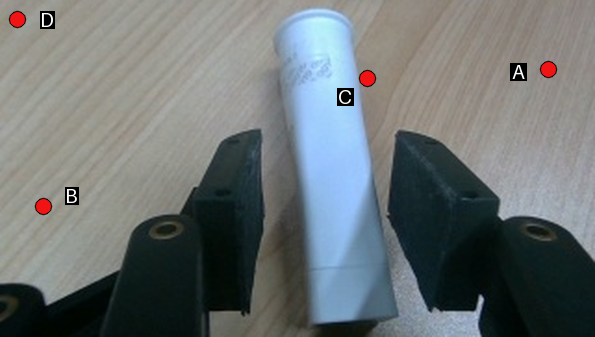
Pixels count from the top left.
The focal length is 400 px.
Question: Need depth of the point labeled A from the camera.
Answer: 0.147 m

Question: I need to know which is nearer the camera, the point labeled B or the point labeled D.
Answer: The point labeled B

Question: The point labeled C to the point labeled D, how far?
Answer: 0.139 m

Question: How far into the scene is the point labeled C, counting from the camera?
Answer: 0.143 m

